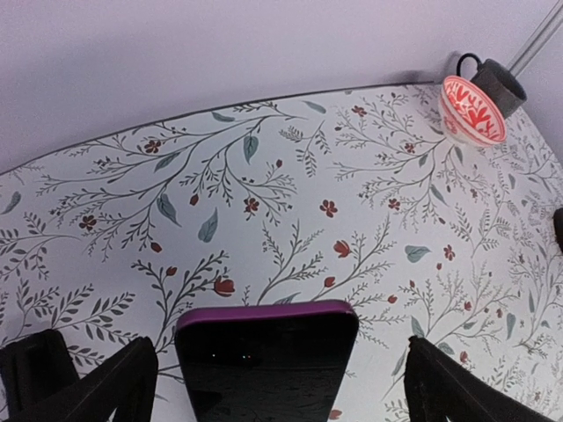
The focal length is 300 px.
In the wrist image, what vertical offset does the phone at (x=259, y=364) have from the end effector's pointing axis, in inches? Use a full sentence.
In the tool frame, the up-or-down offset from the tool line to the phone at (x=259, y=364) is 0.6 inches down.
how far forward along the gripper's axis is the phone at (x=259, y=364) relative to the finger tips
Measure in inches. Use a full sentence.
The along-axis distance from the fingertips to the phone at (x=259, y=364) works out to 0.3 inches.
